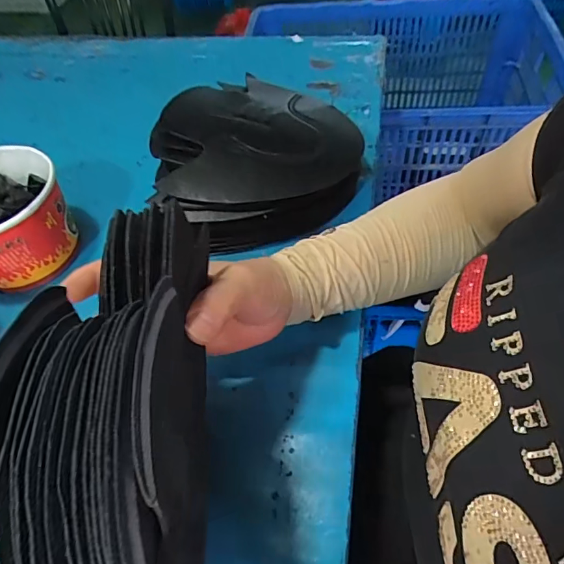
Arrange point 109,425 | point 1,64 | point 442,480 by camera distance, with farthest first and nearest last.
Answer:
point 1,64 → point 442,480 → point 109,425

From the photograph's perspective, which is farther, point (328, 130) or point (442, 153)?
point (442, 153)

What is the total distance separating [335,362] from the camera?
13.83 inches

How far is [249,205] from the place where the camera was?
387 mm

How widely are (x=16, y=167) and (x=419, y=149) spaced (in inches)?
23.89

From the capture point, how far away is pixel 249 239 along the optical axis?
419 mm

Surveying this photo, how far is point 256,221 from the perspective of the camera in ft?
1.327

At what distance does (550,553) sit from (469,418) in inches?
2.27

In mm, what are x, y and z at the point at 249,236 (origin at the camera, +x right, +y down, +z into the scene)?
(-30, -42, 418)

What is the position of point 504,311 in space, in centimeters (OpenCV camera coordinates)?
(10.4, 1.4, 20.9)

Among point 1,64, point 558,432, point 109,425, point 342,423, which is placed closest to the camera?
point 109,425

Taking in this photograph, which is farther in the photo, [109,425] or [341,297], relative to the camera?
[341,297]

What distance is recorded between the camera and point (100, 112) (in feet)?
1.904

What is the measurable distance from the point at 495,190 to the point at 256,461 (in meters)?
0.267

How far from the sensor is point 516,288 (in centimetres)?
20.8

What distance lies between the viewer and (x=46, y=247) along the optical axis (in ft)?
1.298

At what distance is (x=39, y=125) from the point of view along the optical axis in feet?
1.897

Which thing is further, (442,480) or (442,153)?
(442,153)

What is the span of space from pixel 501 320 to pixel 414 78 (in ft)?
3.164

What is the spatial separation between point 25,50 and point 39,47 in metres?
0.021

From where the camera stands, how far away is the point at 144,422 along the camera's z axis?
14.8 cm

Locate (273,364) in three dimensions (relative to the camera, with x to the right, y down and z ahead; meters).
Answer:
(-0.007, 0.066, 0.356)

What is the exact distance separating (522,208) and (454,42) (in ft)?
2.520
